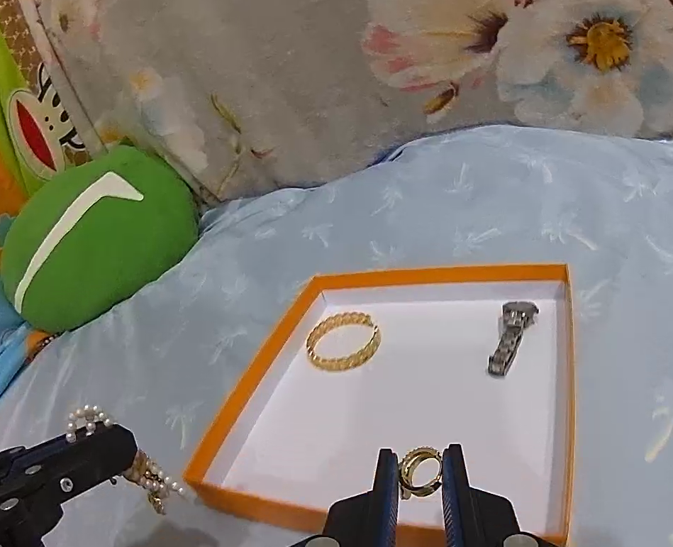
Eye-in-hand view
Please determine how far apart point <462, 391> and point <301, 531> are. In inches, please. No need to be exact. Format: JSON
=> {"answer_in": 5}
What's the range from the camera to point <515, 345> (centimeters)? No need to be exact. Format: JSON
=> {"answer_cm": 27}
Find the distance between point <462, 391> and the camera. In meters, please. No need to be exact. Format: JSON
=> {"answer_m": 0.25}
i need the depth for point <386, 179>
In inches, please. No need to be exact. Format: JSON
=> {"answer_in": 20}
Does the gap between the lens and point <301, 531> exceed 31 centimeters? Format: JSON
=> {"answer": false}
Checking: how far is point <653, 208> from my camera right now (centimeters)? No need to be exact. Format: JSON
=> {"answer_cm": 32}
